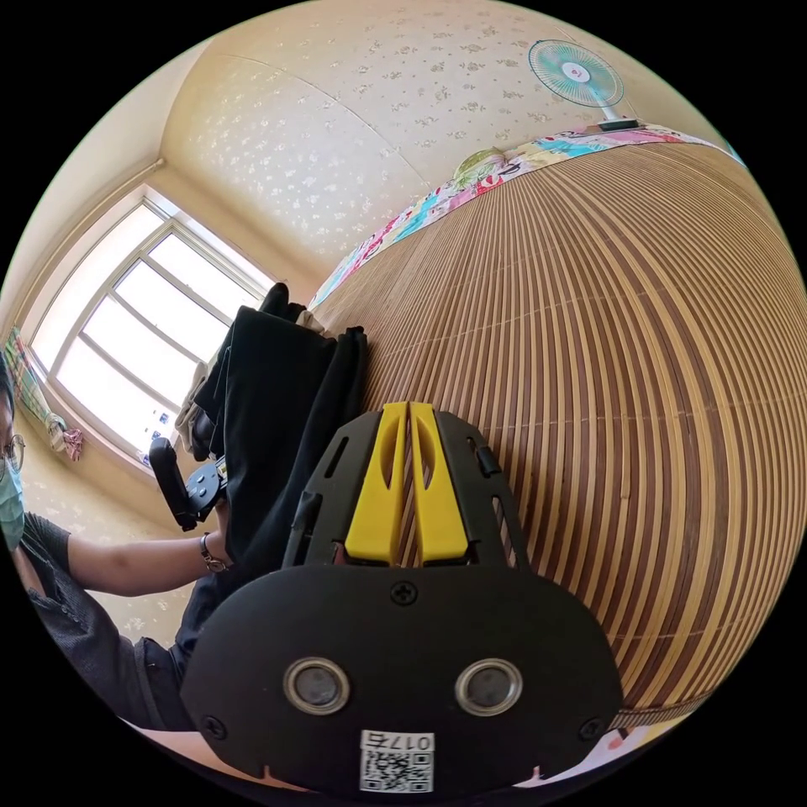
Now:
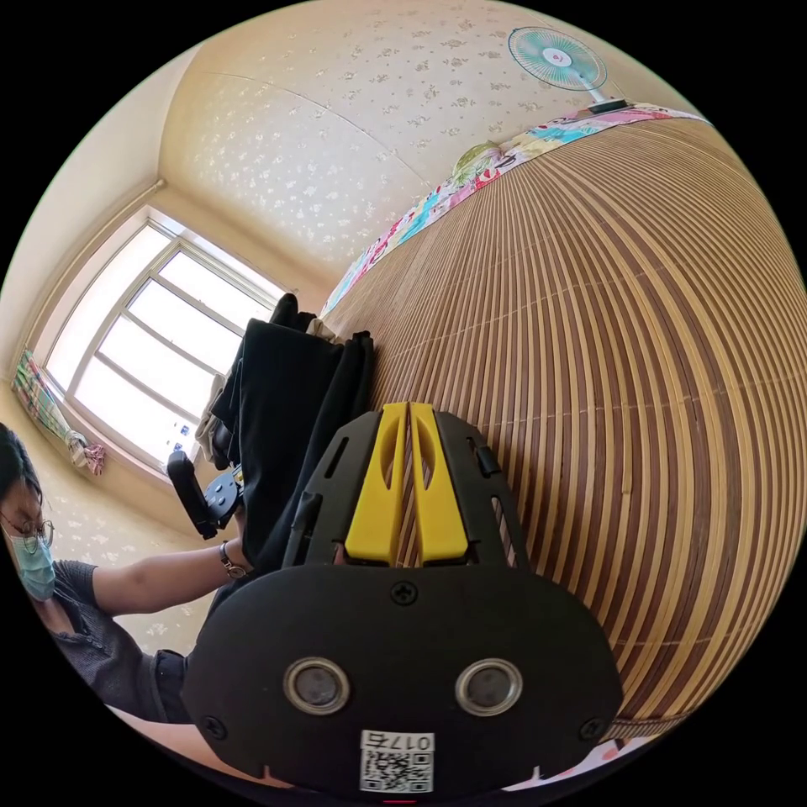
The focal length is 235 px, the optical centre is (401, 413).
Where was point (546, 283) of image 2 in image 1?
[550, 293]
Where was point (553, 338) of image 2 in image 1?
[556, 347]
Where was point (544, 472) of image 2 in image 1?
[546, 477]
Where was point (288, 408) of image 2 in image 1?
[277, 400]
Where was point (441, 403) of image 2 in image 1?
[441, 403]
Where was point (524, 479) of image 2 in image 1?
[525, 483]
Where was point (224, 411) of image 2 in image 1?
[207, 400]
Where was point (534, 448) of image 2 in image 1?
[536, 453]
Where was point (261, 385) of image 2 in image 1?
[250, 375]
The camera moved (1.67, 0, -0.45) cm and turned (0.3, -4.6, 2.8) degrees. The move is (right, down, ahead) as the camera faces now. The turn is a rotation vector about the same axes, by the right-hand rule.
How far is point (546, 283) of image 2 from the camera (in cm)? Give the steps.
Match in image 1: (550, 293)
Lens distortion: too large to triangulate
Depth by eye: about 18.5 cm
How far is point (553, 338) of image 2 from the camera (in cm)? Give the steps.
Match in image 1: (556, 347)
Lens distortion: too large to triangulate
Depth by eye: about 16.0 cm
